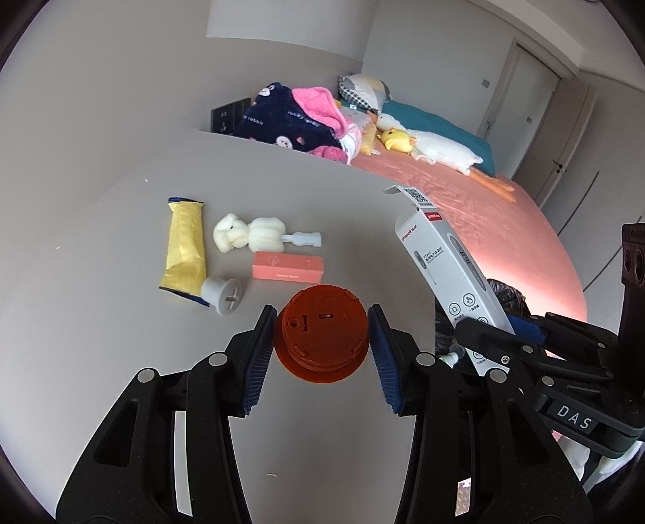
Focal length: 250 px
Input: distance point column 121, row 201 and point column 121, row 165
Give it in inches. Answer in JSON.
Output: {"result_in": 3.5}
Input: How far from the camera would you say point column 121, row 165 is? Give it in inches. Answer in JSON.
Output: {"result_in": 11.4}
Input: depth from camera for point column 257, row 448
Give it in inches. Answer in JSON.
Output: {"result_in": 5.2}
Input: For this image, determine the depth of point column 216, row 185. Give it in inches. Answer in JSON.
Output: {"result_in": 12.7}
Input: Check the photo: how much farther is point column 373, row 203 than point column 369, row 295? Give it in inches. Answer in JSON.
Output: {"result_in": 4.6}
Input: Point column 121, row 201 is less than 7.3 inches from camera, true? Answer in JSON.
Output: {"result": false}
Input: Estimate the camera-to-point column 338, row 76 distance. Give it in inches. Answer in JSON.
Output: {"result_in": 55.8}
